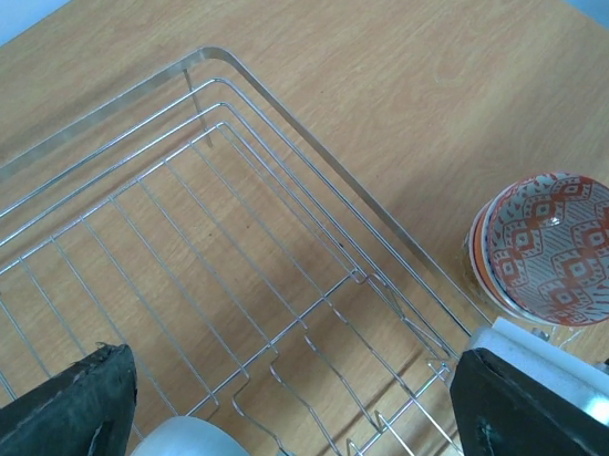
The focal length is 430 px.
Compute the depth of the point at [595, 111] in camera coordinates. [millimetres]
496 millimetres

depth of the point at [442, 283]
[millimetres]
415 millimetres

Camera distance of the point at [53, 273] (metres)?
0.384 metres

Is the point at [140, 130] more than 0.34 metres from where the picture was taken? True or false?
true

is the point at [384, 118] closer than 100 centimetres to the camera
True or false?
true

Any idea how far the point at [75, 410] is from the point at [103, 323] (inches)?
13.4 inches

